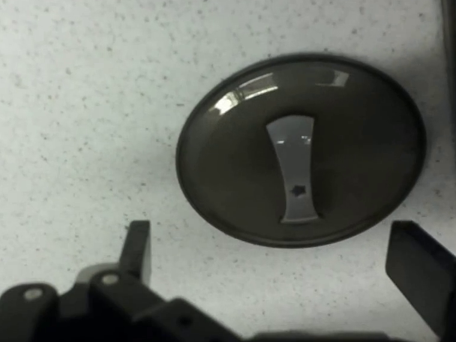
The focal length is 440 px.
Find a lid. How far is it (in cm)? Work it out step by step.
Location: (297, 154)
Edge pixels: (177, 151), (425, 151)
Span in pixels = 425 − 177 = 248 px
Actual span ≈ 11.0 cm
Depth = focal length × actual span ÷ span in pixels = 440 × 11.0 ÷ 248 = 19.5 cm
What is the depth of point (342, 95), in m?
0.18
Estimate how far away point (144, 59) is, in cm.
18.6
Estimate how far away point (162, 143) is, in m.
0.21
